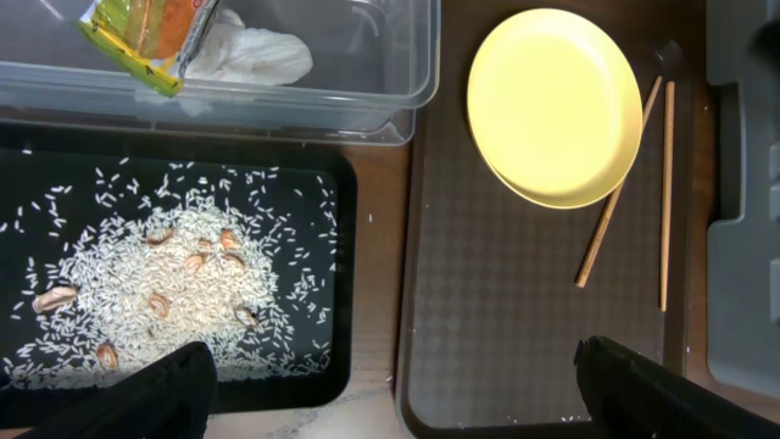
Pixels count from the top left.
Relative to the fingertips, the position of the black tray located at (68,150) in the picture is higher.
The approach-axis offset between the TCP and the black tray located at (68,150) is 20.5 cm.
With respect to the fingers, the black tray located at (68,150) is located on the left.
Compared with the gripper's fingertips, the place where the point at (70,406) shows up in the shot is lower.
